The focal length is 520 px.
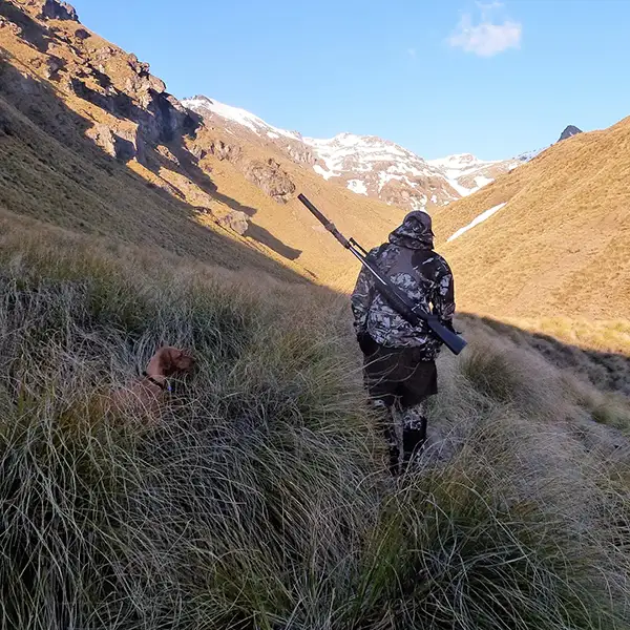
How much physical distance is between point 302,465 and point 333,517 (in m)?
0.28

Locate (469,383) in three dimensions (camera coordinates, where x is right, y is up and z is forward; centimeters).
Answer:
(163, -73, 548)

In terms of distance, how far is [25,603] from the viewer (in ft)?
5.25

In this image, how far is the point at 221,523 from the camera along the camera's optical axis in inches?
78.9

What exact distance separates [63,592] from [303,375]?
1.66 m

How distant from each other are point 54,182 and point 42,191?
3639mm

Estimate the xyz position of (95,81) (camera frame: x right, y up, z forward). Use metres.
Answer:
(-30.21, 32.08, 71.44)

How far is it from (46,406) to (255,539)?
957 mm

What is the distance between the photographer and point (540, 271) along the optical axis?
83.0 feet

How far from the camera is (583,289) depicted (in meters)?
22.3

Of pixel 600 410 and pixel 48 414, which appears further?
pixel 600 410

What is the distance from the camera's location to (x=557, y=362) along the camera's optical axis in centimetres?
1471

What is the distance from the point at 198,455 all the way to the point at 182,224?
166 feet

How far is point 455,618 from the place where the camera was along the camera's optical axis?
5.23 ft

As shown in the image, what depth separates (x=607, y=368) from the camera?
14266mm

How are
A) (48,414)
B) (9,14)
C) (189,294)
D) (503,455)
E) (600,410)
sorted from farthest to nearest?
(9,14)
(600,410)
(189,294)
(503,455)
(48,414)

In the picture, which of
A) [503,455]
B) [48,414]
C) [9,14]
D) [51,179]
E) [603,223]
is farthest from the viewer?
[9,14]

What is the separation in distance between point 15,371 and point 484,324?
16.5m

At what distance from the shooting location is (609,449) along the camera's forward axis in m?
4.88

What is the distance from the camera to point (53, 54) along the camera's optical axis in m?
66.2

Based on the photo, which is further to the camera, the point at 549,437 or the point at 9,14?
the point at 9,14

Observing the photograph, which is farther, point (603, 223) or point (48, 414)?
point (603, 223)

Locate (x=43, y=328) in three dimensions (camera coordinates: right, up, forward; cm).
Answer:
(-168, -8, 321)
